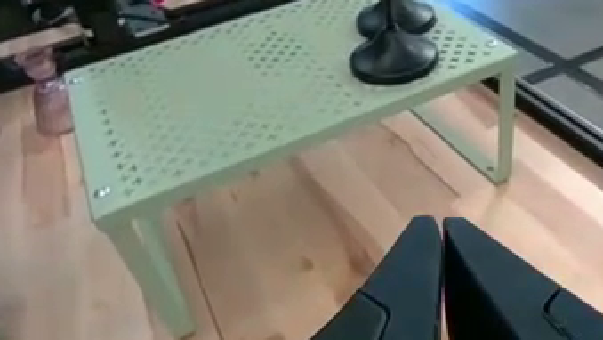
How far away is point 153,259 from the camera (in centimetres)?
41.4

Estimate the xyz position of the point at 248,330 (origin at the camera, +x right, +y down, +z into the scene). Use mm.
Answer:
(-38, 121, 450)

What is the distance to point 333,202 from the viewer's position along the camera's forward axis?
0.541 m

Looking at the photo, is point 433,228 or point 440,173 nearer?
point 433,228

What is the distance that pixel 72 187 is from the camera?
638mm

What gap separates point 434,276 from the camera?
7.7 cm

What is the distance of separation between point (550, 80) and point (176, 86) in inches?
74.28

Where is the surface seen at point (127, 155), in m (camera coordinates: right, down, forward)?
(-0.116, -0.010, 0.417)

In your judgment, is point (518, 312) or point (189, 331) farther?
point (189, 331)

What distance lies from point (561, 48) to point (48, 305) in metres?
2.184

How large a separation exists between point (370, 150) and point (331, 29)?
14.0 cm

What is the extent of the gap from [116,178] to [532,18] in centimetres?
242.9

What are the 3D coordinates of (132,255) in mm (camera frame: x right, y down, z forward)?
(-107, 55, 397)

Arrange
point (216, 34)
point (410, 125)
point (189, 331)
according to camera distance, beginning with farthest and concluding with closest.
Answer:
point (410, 125) → point (216, 34) → point (189, 331)

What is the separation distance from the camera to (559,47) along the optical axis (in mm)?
2209

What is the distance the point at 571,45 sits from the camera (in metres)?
2.203

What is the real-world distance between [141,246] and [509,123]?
300mm

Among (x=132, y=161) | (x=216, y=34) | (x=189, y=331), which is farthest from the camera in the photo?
(x=216, y=34)

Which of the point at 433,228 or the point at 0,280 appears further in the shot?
the point at 0,280

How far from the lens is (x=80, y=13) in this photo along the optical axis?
839 mm

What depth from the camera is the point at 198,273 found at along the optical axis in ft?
1.666

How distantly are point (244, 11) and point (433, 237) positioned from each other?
86.7cm

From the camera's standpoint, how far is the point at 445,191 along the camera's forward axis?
522 millimetres
